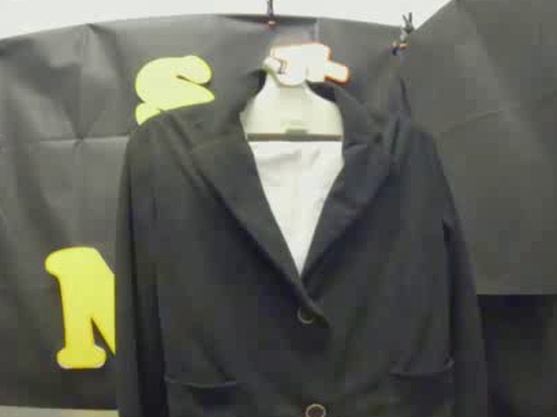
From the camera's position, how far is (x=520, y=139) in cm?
75.3

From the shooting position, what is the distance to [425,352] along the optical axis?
497mm

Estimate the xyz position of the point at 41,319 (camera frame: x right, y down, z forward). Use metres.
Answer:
(-0.558, 0.284, 0.900)

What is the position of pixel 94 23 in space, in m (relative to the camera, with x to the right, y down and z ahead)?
(-0.468, -0.630, 1.057)

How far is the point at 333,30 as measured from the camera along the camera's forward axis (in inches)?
47.57

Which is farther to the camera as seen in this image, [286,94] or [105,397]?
[105,397]

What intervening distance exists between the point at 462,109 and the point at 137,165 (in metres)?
0.753

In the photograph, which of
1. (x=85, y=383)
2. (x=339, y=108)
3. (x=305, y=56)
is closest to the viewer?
(x=339, y=108)

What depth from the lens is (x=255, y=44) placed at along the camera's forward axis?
3.782 feet

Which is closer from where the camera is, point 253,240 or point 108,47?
point 253,240

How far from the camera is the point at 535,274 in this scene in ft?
2.283

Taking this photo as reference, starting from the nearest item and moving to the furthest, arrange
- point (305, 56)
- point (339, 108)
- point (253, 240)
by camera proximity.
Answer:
point (253, 240)
point (339, 108)
point (305, 56)

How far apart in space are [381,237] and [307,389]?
22.8 cm

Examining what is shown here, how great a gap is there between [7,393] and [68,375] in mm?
187

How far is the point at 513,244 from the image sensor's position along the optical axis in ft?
2.507

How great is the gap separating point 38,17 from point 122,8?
0.272 metres

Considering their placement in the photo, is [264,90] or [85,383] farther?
[85,383]

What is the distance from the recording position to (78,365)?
2.943 feet

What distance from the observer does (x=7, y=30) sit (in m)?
1.087

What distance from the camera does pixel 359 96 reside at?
1.178 m

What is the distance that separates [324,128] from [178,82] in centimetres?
60.6

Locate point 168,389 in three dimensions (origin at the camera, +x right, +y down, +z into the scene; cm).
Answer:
(-12.7, 24.3, 46.7)

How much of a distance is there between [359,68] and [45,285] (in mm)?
1064
